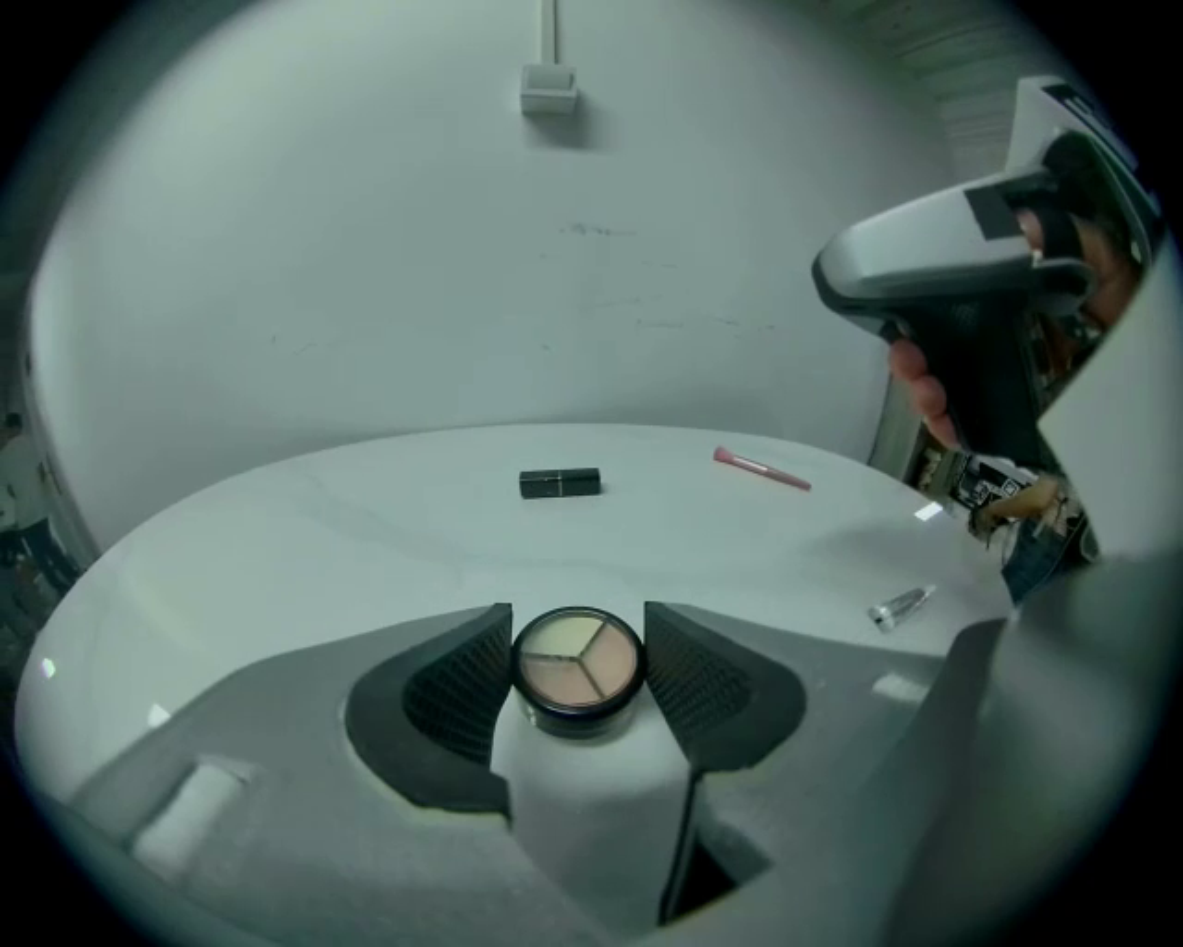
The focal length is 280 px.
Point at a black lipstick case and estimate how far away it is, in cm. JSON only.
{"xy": [559, 483], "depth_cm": 24.8}
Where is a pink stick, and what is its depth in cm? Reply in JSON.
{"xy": [762, 468], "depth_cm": 29.2}
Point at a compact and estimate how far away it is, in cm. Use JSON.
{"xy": [577, 664], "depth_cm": 8.8}
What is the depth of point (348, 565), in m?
0.166
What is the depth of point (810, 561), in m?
0.170
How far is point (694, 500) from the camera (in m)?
0.249
